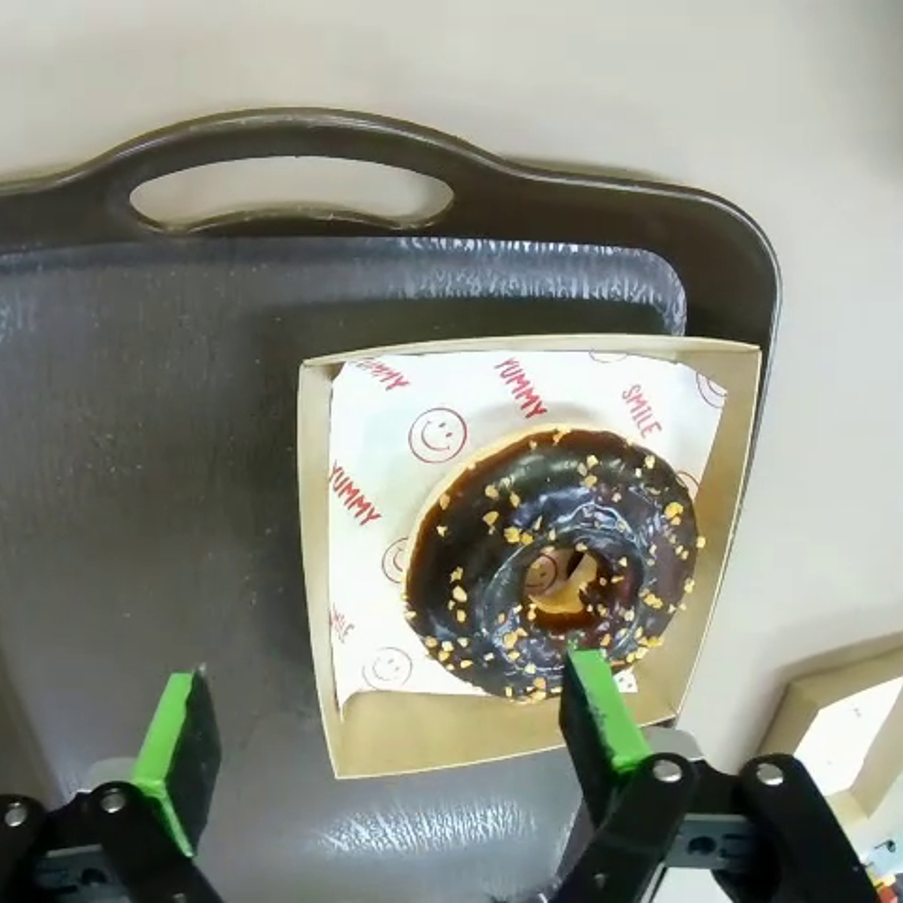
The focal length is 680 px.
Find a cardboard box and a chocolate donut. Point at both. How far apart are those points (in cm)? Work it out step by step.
Cardboard box: at (384, 732), depth ~ 22.4 cm
Chocolate donut: at (586, 497), depth ~ 18.5 cm
Difference across the image ~ 10.2 cm
Depth difference = 22.4 - 18.5 = 3.9 cm
Distance = sqrt(difference across the image**2 + depth difference**2) = sqrt(10.2**2 + 3.9**2) = 10.9 cm
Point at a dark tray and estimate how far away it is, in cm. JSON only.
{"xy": [63, 371], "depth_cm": 18.4}
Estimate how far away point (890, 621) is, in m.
0.295
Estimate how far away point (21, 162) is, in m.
0.159
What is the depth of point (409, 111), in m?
0.172
